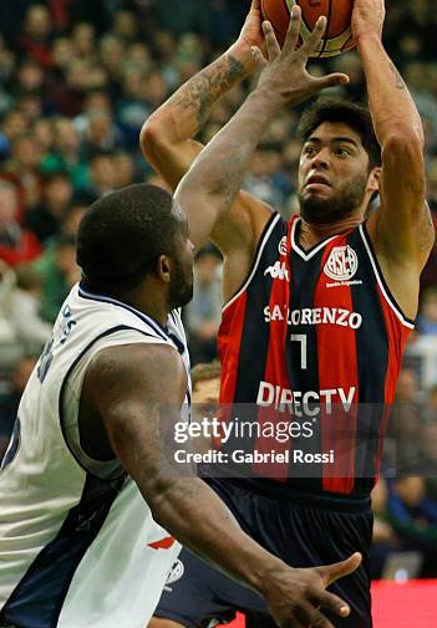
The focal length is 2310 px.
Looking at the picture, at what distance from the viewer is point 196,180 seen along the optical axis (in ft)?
23.0

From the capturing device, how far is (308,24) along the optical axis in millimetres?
7683

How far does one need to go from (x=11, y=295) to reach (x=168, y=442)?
11073 mm

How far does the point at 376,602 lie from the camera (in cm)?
1135

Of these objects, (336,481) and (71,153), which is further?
(71,153)

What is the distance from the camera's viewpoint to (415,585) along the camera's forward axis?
39.9 feet

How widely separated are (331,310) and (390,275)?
9.2 inches

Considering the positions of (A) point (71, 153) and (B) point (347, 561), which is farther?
(A) point (71, 153)

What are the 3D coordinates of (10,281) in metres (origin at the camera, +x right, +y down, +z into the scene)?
(-1.48, -0.23, 16.42)

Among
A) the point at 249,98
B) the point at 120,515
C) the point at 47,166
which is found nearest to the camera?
the point at 120,515

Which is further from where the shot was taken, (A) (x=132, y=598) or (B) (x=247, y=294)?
(B) (x=247, y=294)

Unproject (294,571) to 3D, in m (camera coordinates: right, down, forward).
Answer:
(0.16, 0.53, 4.73)

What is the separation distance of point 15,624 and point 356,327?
7.59 feet

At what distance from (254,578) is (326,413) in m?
2.80

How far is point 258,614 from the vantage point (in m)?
7.37

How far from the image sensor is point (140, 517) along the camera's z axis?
5.75 meters

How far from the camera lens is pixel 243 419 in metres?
7.73

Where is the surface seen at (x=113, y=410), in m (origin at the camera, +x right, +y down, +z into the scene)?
(-0.23, 0.21, 5.10)

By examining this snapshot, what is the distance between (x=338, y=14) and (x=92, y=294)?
7.32 feet

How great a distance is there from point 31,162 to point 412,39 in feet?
35.0

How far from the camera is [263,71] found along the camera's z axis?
7425 millimetres

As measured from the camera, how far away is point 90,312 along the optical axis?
18.5 feet

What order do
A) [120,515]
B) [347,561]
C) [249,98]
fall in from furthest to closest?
1. [249,98]
2. [120,515]
3. [347,561]
